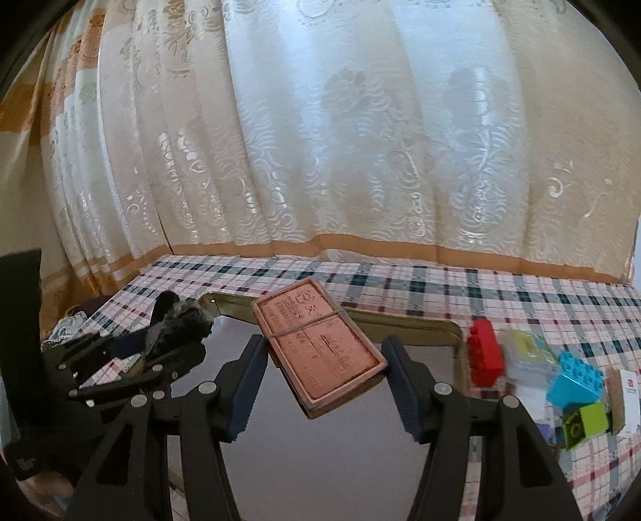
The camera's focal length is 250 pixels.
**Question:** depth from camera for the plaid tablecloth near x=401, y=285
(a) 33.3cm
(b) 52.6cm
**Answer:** a

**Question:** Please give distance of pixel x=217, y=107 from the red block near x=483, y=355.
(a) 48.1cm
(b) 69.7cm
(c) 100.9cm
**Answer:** a

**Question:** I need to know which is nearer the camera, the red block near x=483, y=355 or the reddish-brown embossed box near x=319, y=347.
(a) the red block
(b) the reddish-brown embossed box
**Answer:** b

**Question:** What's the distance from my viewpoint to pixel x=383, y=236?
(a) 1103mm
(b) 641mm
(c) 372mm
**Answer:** c

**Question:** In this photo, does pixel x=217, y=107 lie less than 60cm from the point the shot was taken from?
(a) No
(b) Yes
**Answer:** b

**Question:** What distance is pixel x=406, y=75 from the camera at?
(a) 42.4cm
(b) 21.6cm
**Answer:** b

